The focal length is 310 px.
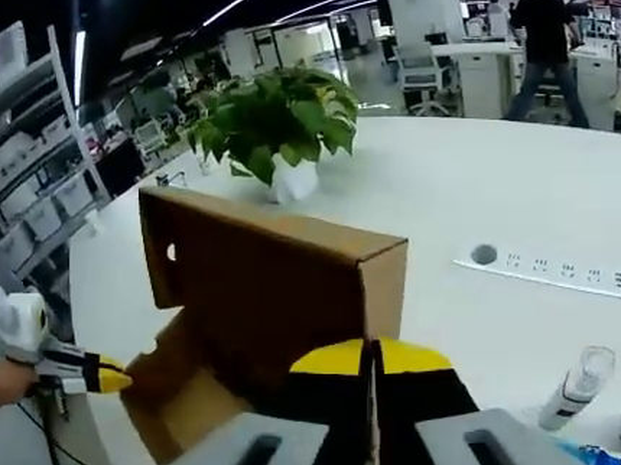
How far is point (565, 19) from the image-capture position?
123.7 cm

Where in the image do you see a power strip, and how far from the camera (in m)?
(556, 275), 0.302 m

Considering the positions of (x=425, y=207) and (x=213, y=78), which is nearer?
(x=425, y=207)

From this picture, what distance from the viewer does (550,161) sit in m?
0.49

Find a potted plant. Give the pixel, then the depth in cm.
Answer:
(276,120), 55.5 cm

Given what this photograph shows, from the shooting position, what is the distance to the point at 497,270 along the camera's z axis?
0.35 meters

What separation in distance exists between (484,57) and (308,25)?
4.27 m

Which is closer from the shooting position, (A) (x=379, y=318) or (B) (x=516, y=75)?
(A) (x=379, y=318)

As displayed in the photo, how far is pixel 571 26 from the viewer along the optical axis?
4.201 feet

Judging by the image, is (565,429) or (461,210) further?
(461,210)

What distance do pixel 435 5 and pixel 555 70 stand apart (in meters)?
3.26

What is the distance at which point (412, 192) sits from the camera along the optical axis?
22.73 inches

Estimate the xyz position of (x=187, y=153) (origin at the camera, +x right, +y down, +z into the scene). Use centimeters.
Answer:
(-71.3, -42.0, 158.1)

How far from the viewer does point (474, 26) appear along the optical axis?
3.75 m

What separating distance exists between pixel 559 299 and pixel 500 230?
16.2 cm

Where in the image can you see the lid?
(270, 285)

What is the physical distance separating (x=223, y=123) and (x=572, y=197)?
675 mm

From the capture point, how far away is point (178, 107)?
564.1 cm

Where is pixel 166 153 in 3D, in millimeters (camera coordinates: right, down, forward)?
(-2737, -1371, 5099)

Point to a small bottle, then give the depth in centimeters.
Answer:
(569,387), 14.0 centimeters

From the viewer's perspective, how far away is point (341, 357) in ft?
0.33
